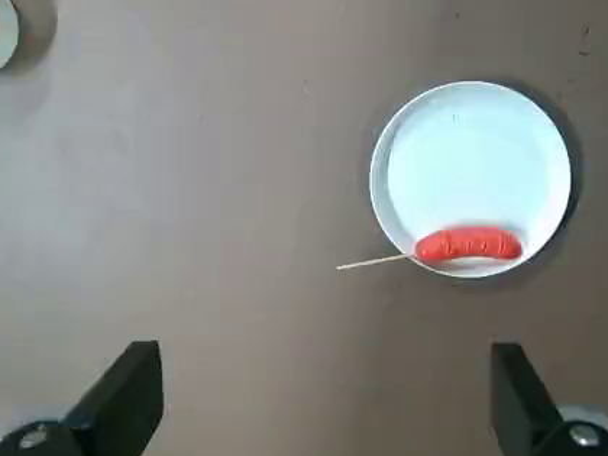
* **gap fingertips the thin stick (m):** 0.40
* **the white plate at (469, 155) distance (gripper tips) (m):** 0.39
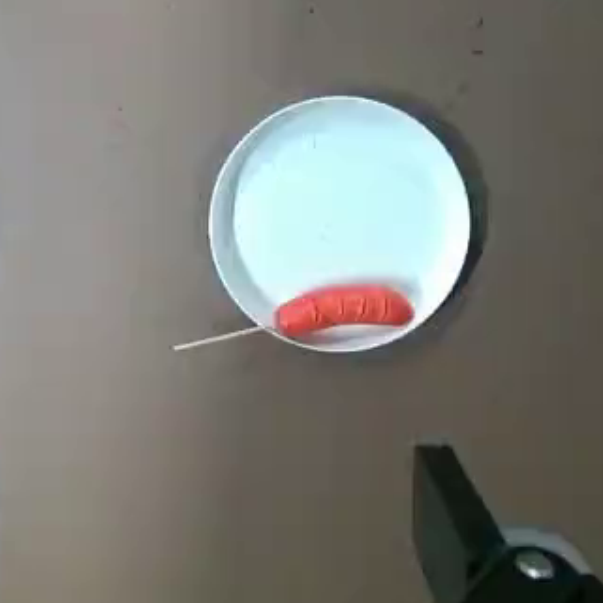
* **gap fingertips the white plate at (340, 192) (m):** 0.38
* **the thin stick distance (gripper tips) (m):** 0.39
